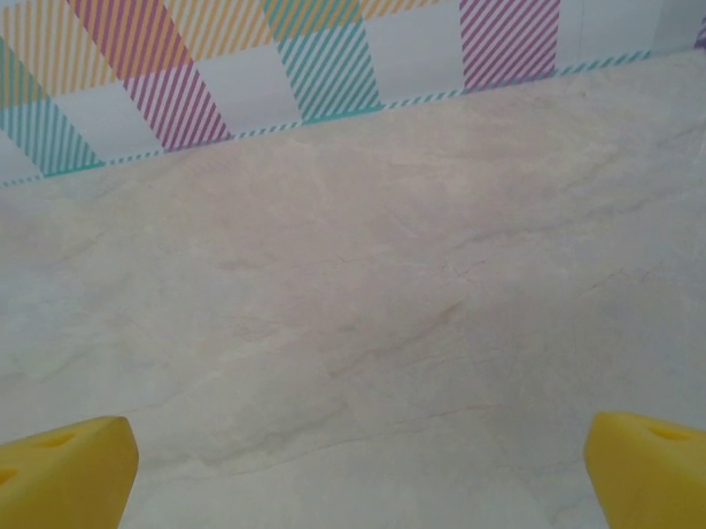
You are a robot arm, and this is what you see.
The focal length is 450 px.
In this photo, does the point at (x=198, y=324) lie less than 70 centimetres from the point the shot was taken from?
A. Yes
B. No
A.
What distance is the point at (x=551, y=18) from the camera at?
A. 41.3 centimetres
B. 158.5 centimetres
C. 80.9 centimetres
A.
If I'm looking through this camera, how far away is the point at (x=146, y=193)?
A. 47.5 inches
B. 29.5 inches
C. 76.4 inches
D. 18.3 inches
D.
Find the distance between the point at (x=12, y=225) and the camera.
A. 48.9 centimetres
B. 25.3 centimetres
A.
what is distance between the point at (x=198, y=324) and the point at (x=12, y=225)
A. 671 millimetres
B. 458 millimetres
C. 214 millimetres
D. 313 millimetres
D.
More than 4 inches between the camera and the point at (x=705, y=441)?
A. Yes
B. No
B.
